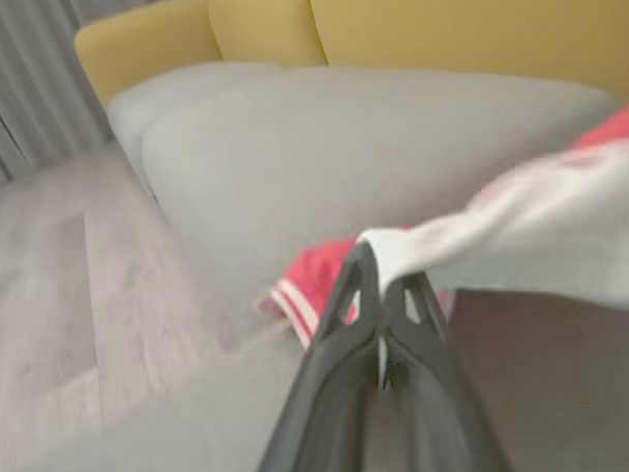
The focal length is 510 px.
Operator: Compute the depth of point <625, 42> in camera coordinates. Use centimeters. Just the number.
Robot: 63.7
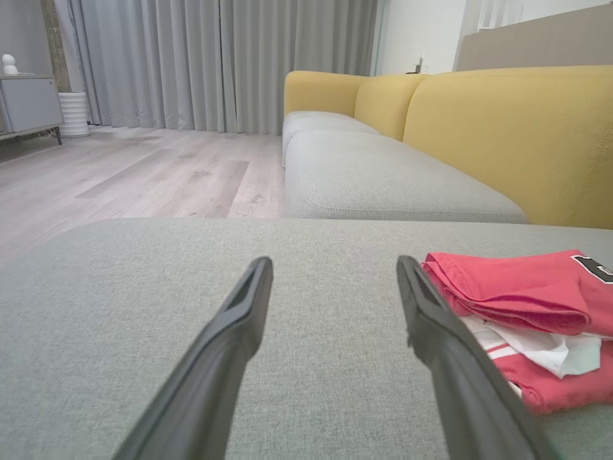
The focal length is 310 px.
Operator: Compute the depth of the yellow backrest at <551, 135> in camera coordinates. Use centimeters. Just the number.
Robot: 69.0
